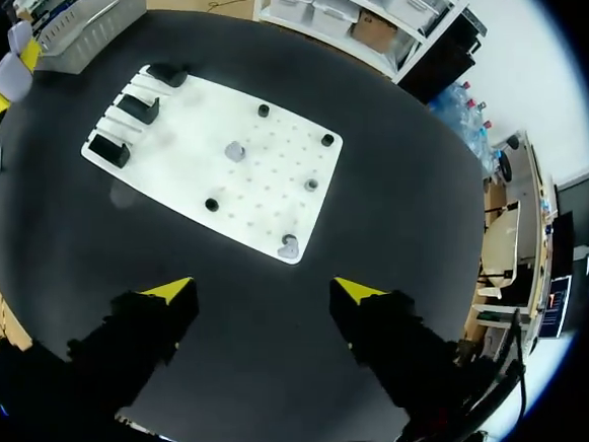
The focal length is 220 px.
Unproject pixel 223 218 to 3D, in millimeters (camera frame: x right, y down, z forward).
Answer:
(-67, -2, 196)

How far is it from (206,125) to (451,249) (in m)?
0.40

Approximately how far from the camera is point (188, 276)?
0.19 meters

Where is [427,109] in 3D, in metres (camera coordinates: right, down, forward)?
(0.264, -0.204, 0.314)

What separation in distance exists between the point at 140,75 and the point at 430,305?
531mm

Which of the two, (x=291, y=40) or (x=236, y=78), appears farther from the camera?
(x=291, y=40)

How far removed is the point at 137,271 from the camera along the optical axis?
0.17m

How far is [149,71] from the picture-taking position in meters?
0.17

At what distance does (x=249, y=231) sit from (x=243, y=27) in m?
0.34

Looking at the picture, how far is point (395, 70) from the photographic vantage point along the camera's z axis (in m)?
1.19

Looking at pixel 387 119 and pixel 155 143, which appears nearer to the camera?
pixel 155 143

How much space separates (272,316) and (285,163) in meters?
0.16

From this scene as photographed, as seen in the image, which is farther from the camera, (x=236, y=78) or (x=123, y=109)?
(x=236, y=78)

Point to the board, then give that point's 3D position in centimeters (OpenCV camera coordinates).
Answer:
(179, 178), at (-11.3, -4.1, 18.9)

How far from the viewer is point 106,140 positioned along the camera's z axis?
0.15 metres

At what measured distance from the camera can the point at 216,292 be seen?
0.626ft

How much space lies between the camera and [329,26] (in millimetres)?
990

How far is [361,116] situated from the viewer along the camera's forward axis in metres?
0.26
